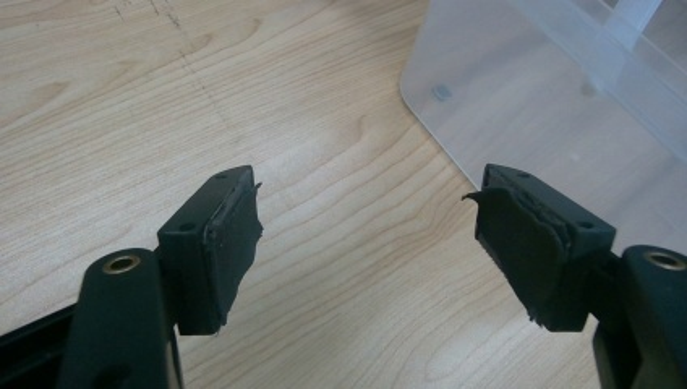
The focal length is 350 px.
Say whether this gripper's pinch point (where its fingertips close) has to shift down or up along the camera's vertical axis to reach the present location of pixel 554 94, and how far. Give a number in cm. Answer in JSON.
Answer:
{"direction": "up", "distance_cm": 3.4}

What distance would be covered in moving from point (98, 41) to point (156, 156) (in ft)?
0.29

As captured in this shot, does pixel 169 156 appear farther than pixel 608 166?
Yes

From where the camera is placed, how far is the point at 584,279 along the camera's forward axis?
71 mm

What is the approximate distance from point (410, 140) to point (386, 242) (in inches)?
2.59

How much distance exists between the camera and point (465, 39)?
0.16 metres

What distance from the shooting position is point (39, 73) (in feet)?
0.62

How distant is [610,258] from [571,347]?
0.438 feet

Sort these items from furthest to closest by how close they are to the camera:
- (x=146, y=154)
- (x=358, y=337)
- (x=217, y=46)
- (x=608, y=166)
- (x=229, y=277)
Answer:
(x=217, y=46) > (x=146, y=154) > (x=358, y=337) > (x=608, y=166) > (x=229, y=277)

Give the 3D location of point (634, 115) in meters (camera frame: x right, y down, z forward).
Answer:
(0.093, -0.025, 0.112)

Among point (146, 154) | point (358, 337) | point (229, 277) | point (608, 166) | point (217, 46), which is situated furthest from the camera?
point (217, 46)

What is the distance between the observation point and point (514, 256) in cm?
8.8

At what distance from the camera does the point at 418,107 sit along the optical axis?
0.21 m

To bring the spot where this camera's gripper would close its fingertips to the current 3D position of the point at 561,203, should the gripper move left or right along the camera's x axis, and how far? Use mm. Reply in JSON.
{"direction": "right", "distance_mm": 44}

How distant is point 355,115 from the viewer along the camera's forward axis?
0.21 meters

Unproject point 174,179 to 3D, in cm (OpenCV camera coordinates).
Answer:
(-8.5, -0.8, 17.7)

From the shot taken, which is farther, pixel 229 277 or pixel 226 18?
pixel 226 18

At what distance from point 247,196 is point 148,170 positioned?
0.11 metres

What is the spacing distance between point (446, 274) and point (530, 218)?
10.3cm

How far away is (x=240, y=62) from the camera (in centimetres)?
21.3

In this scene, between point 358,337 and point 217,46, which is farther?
point 217,46

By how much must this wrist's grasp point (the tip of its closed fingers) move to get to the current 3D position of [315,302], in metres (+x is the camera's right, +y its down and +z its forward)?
(-0.018, 0.054, 0.054)

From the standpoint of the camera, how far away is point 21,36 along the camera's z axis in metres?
0.20

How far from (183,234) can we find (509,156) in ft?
0.50

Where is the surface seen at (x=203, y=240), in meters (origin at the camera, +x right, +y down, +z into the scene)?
(-0.028, 0.009, 0.070)

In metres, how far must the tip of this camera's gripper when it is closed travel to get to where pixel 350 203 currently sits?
0.08

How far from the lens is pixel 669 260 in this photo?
0.211 feet
